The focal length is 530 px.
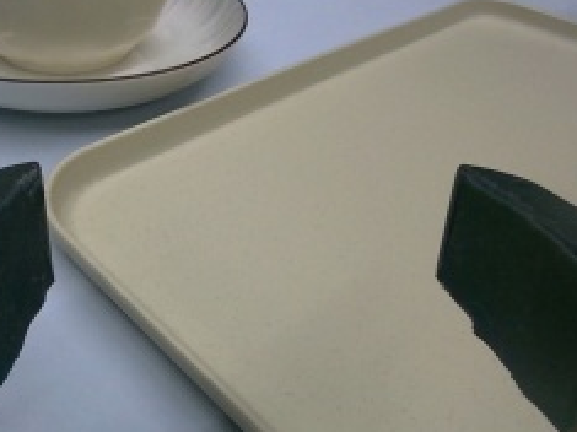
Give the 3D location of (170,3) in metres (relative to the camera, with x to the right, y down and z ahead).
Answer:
(-0.071, -0.127, 0.314)

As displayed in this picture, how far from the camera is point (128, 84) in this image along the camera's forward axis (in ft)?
0.68

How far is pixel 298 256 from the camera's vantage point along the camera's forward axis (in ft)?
0.61

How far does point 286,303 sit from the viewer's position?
0.17m

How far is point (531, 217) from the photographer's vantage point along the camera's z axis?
0.298ft

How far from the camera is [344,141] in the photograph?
0.819 ft

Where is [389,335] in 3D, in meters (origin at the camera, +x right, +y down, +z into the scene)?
(0.030, 0.036, 0.167)

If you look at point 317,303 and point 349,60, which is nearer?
point 317,303

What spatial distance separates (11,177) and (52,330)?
74 millimetres

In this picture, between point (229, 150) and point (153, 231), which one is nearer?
point (153, 231)

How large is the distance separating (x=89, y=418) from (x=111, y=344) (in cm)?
2.3

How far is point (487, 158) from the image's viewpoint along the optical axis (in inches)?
10.24

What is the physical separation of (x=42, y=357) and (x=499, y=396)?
0.13 meters

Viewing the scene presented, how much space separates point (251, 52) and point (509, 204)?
24.5 cm

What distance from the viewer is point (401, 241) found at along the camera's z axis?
0.20m

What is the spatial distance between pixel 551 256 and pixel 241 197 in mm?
133

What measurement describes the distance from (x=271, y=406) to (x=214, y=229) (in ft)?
0.23

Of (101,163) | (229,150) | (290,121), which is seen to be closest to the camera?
(101,163)

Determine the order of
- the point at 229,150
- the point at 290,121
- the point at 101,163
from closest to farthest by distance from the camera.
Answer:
1. the point at 101,163
2. the point at 229,150
3. the point at 290,121

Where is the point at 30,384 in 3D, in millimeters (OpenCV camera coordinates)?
(-67, 44, 131)

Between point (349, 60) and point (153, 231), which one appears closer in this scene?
point (153, 231)

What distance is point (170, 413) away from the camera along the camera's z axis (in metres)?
0.13

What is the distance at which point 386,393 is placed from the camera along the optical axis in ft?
0.49
